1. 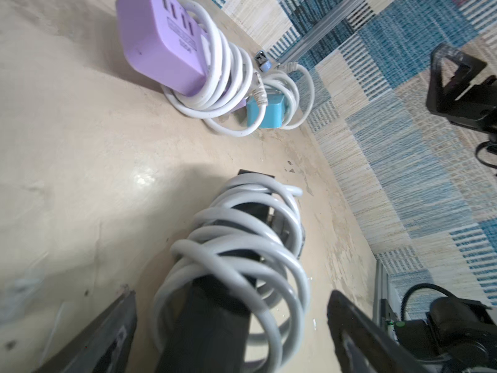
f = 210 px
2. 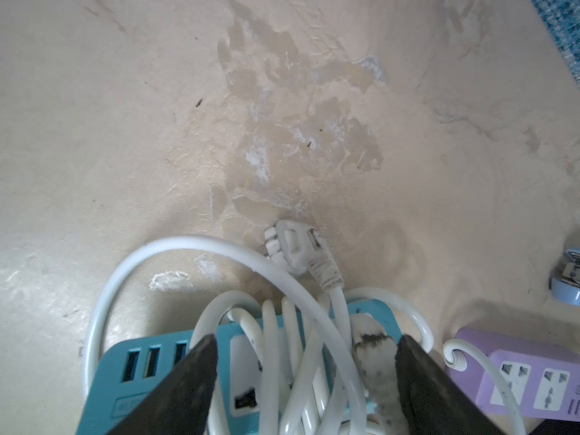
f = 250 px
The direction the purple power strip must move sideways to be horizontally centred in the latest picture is left.
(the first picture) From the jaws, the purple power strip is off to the left as seen in the photo.
